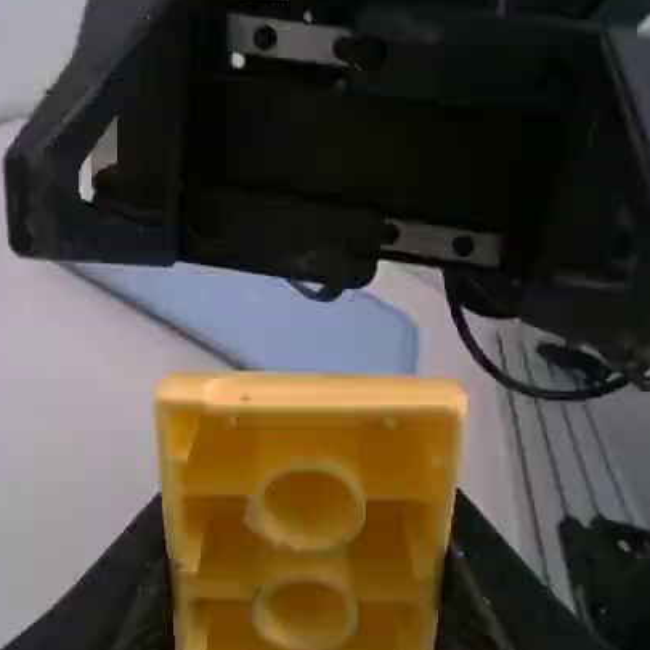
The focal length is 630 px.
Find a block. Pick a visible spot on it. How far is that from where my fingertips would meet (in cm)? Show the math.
Where the fingertips would meet: pixel (307, 509), depth ≈ 9.5 cm
Block: pixel (310, 525), depth ≈ 7.2 cm
Forward = object depth - fingertip depth = 7.2 - 9.5 = -2.3 cm
Right of the fingertips ≈ 0.0 cm
Down from the fingertips ≈ -0.7 cm
Total distance = √(forward² + right² + down²) = √((-2.3)² + 0.0² + (-0.7)²) = 2.4 cm
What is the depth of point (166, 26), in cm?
12.4
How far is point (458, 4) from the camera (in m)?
0.152
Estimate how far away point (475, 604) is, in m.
0.062
